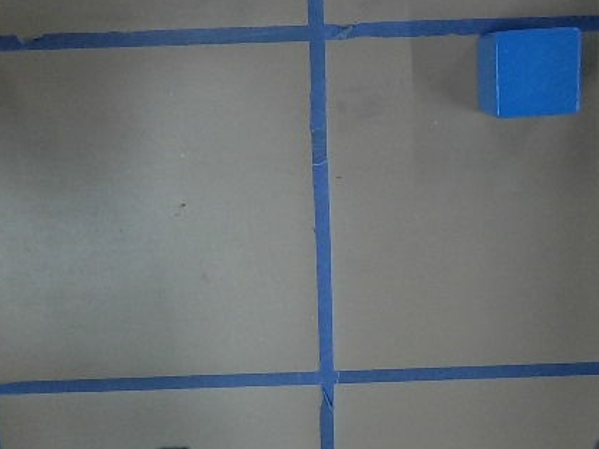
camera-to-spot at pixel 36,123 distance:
17.5 inches
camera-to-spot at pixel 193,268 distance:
18.2 inches
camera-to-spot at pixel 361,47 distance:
16.6 inches
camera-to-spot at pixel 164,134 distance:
17.4 inches
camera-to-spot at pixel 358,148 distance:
17.2 inches
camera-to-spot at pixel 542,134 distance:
16.9 inches
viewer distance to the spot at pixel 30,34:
17.0 inches
